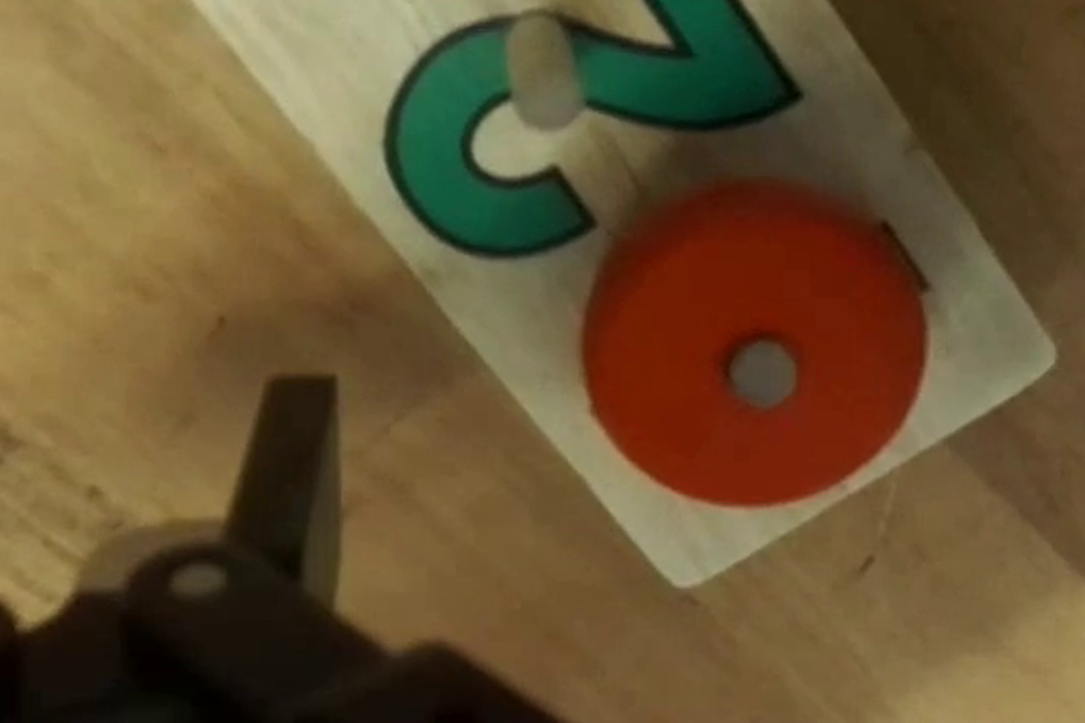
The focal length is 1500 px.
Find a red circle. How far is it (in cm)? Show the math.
Location: (750, 264)
Endpoints: (583, 344), (926, 344)
Size in pixels = 926 - 583 = 343 px
Real size ≈ 3.6 cm
Distance from the camera = focal length · real size / size in pixels = 1500 · 3.6 / 343 = 15.7 cm
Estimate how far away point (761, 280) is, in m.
0.156
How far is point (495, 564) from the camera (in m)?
0.193
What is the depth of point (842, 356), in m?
0.158
